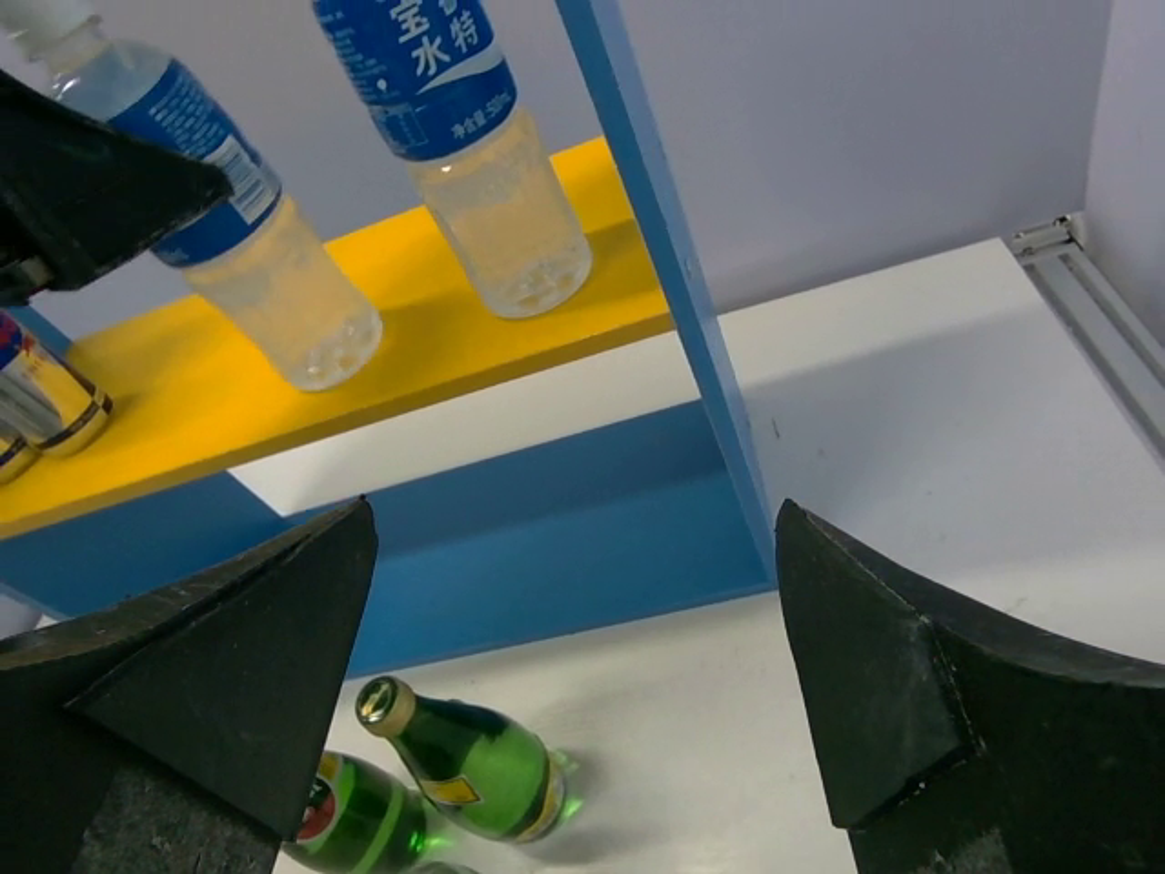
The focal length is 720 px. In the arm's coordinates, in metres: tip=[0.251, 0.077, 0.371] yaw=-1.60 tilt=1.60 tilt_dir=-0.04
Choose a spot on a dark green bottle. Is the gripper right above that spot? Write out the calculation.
Dark green bottle: at (486, 772)
Going straight down, the gripper lands at: (824, 864)
Offset right in the image ~ -0.168 m
Offset up in the image ~ 0.038 m
Image right, in the arm's axes = (cos(yaw), sin(yaw)) = (cos(-1.60), sin(-1.60)) = (-0.029, -1.000)
Image up, in the arm's axes = (-sin(yaw), cos(yaw)) = (1.000, -0.029)
Move = offset right * image right + offset up * image up = -0.168 * (-0.029, -1.000) + 0.038 * (1.000, -0.029) = (0.043, 0.167) m
Target = tip + move = (0.251, 0.077) + (0.043, 0.167) = (0.294, 0.244) m
Distance to move = sqrt(0.043**2 + 0.167**2) = 0.172 m
Lined up (within 0.02 m)? 0.172 >= 0.02, so no
